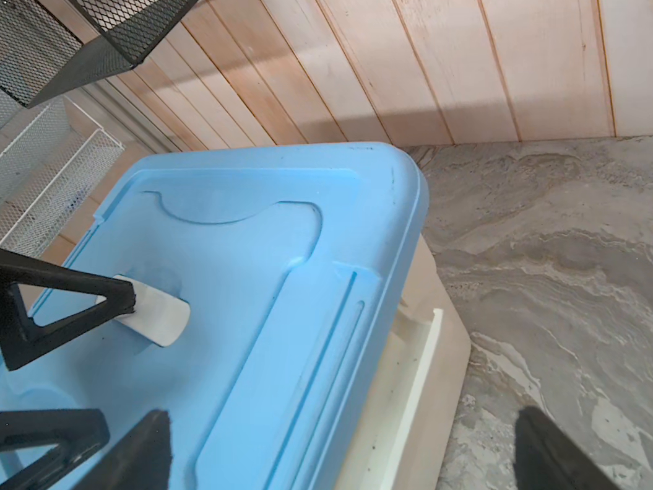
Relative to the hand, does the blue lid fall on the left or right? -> left
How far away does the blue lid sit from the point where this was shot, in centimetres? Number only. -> 22.7
